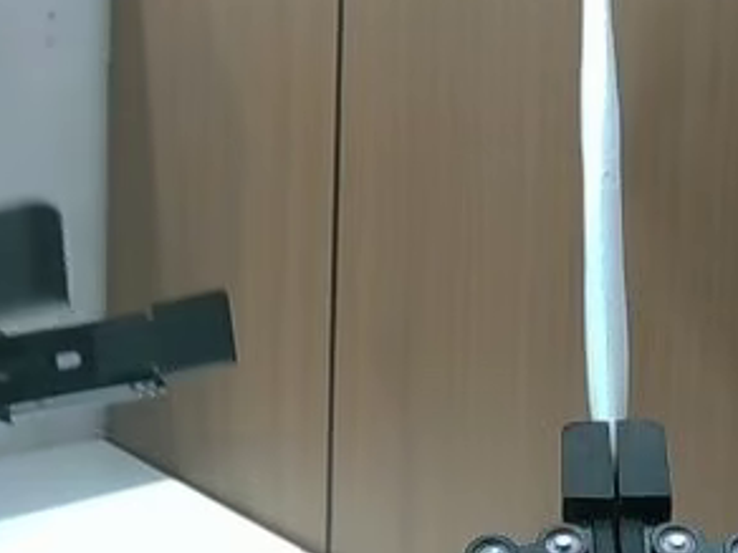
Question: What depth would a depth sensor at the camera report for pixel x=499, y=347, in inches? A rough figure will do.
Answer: 21

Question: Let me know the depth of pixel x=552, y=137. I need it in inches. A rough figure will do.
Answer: 20

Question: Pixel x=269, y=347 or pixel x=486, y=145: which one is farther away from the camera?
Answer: pixel x=269, y=347

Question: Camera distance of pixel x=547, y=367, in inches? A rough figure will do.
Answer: 20

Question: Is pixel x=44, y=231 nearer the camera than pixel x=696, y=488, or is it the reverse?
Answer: pixel x=44, y=231

